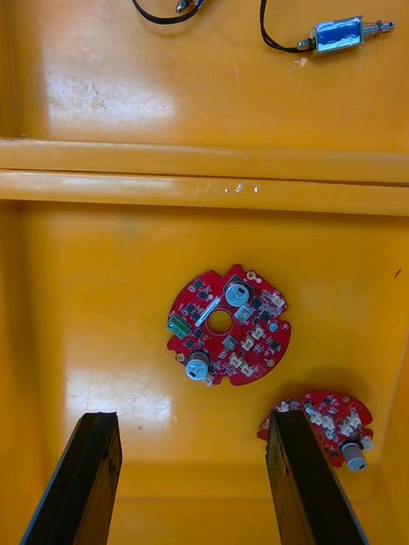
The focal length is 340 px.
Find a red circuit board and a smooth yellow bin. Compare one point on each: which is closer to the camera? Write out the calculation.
Red circuit board: at (256, 337), depth: about 25.1 cm
Smooth yellow bin: at (117, 163), depth: about 17.1 cm
Compare the depths: 17.1 < 25.1
Answer: smooth yellow bin
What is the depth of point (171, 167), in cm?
17.2
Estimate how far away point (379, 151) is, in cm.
23.3
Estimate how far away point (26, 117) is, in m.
0.224
